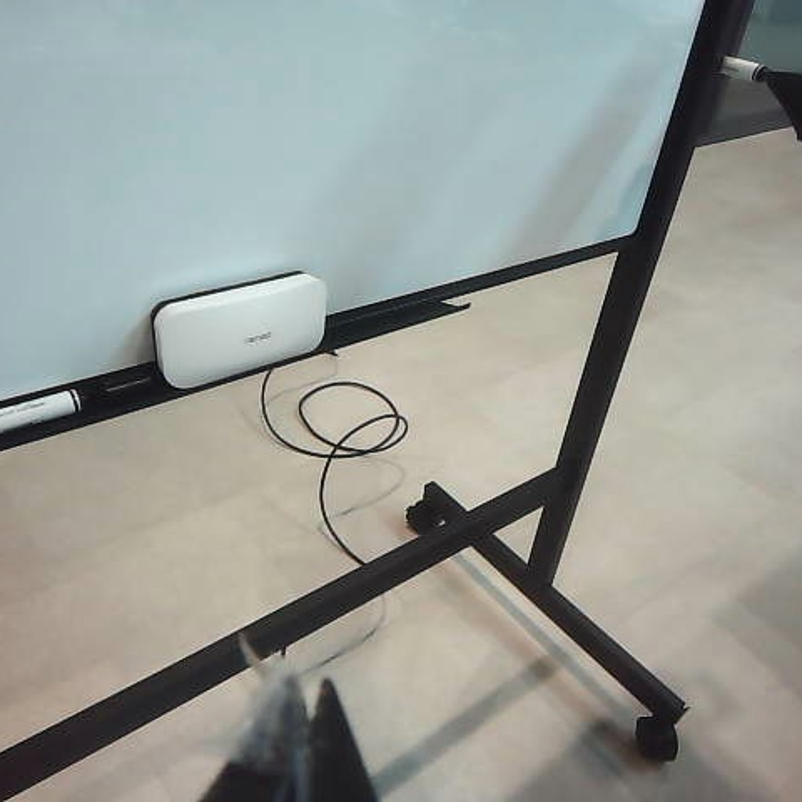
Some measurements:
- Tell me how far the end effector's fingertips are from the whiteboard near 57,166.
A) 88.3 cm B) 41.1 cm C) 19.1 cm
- B
